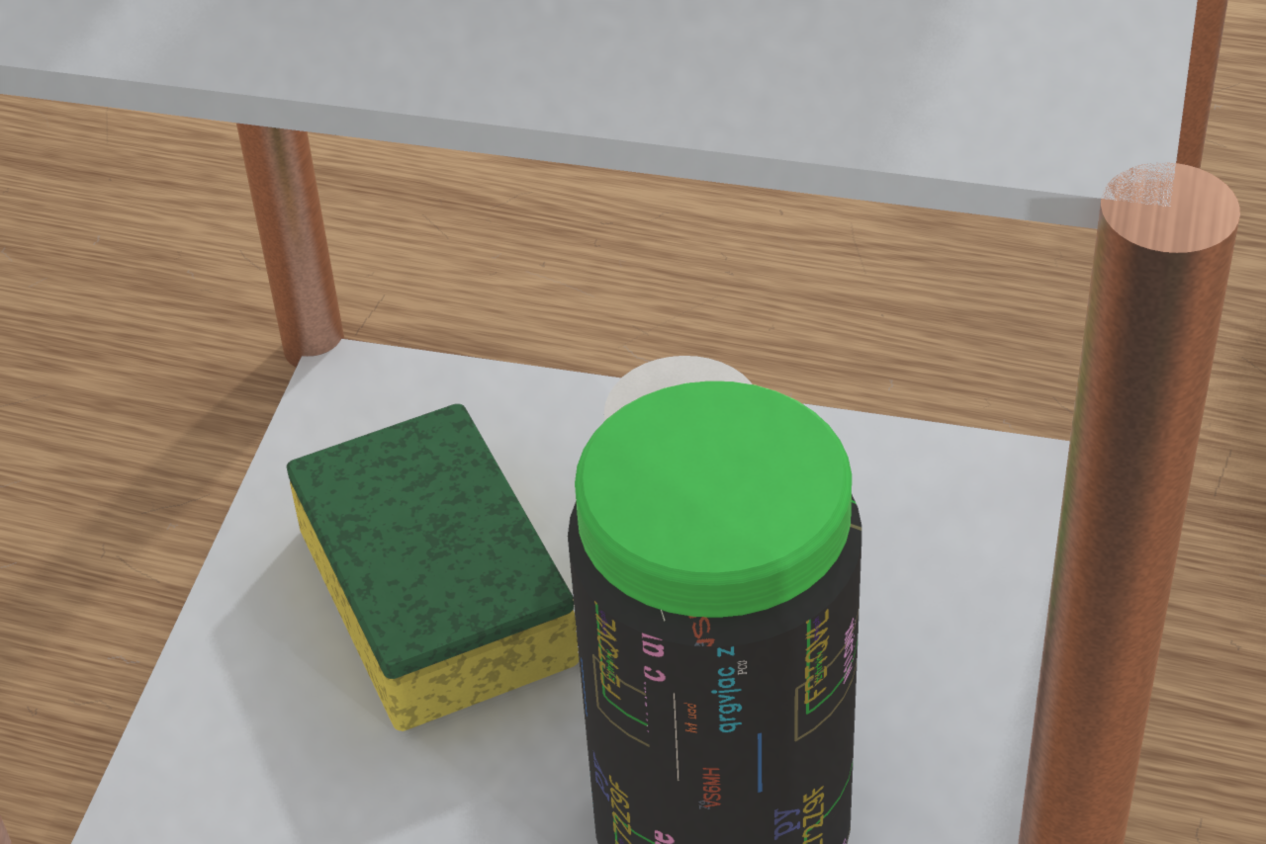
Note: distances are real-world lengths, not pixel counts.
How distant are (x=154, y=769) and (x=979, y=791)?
0.749ft

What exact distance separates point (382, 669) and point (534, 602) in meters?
0.046

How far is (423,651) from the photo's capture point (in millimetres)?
655

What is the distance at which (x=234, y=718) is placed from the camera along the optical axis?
681 mm

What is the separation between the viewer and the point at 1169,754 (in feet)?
2.184

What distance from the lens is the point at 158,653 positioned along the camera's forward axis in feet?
2.317

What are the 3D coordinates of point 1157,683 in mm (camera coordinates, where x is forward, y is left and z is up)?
(683, -149, -74)

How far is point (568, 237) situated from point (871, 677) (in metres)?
0.218

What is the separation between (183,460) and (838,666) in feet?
0.907

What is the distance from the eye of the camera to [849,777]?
2.008ft

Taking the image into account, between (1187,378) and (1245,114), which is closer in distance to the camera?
(1187,378)

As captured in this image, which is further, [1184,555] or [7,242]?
[7,242]

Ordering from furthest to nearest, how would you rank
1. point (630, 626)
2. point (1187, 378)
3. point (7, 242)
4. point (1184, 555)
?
1. point (7, 242)
2. point (1184, 555)
3. point (630, 626)
4. point (1187, 378)

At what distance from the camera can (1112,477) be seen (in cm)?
38.9

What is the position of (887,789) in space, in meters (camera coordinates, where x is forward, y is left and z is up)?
(0.654, -0.069, -0.100)

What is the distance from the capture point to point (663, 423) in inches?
21.94

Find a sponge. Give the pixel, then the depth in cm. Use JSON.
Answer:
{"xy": [433, 565], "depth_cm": 67.6}

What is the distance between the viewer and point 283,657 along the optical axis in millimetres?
695
